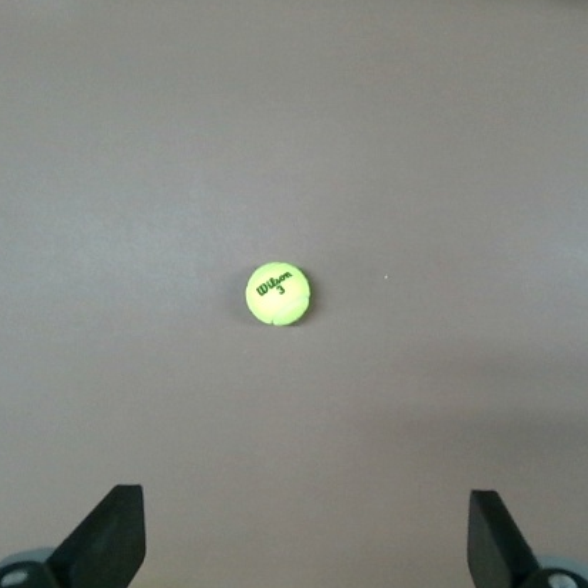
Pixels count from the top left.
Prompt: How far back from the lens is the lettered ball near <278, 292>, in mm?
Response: 574 mm

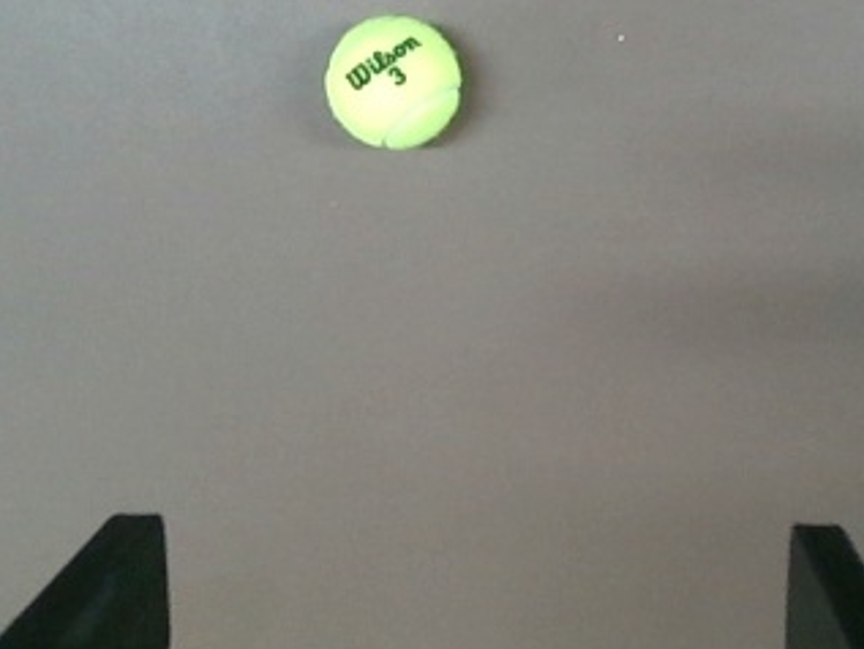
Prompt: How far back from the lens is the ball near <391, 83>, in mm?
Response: 519 mm

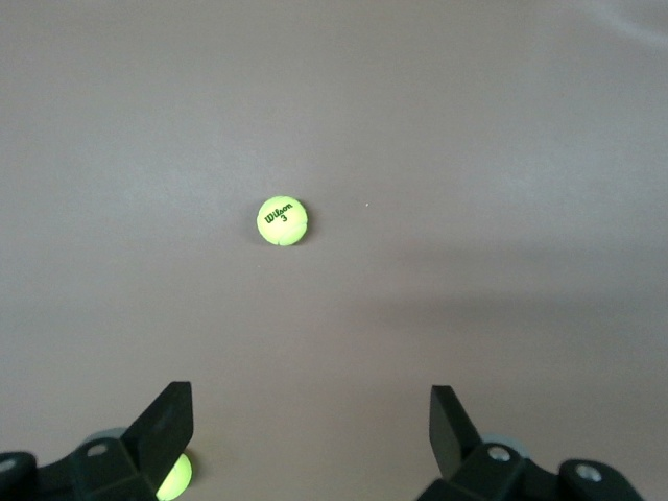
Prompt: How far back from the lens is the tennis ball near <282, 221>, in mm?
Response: 533 mm

